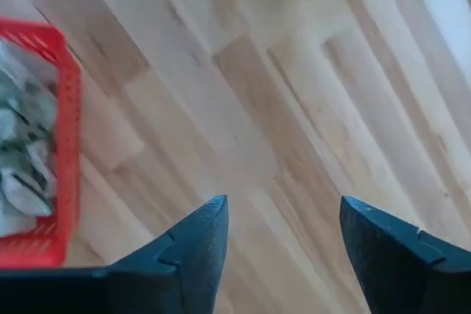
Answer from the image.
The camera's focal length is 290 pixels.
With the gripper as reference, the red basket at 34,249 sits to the left.
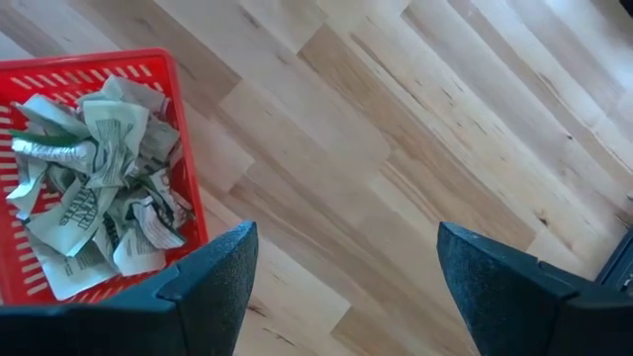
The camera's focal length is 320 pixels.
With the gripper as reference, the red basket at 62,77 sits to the left.
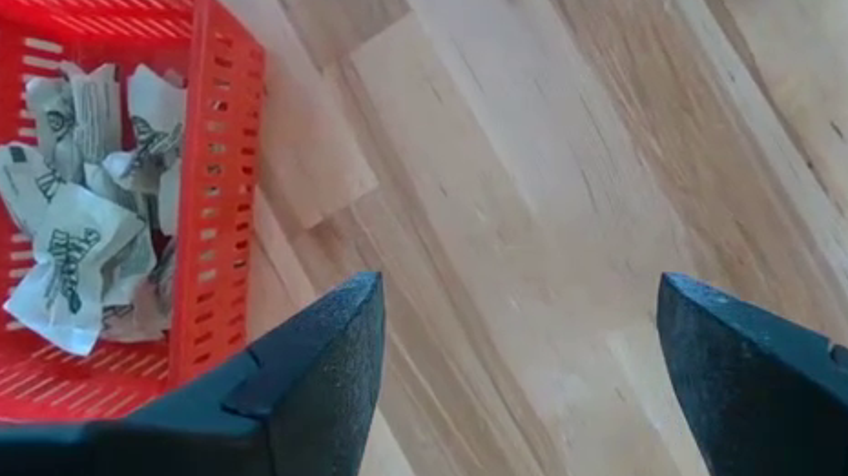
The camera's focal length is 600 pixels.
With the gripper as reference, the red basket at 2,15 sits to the left.
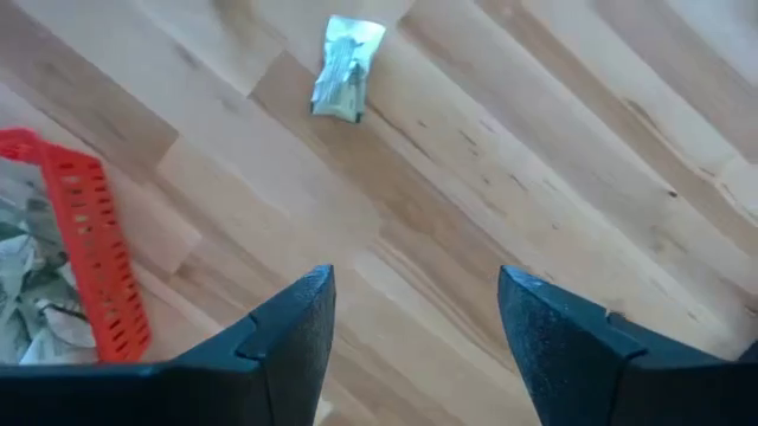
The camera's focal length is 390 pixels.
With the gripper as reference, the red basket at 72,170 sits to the left.
